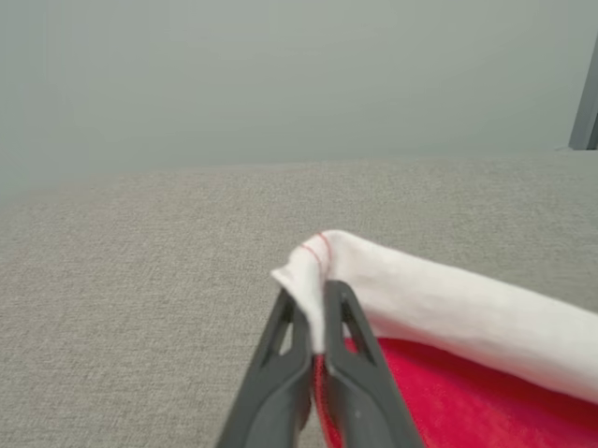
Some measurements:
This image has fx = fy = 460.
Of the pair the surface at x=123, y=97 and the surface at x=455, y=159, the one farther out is the surface at x=123, y=97.
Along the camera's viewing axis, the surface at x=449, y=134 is 24in out.
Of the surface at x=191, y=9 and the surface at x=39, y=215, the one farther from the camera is the surface at x=191, y=9.
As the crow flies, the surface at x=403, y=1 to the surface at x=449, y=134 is 7in.
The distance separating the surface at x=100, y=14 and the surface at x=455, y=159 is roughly 18in.
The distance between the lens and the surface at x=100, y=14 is 22in.
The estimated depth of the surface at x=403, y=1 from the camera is 20in.
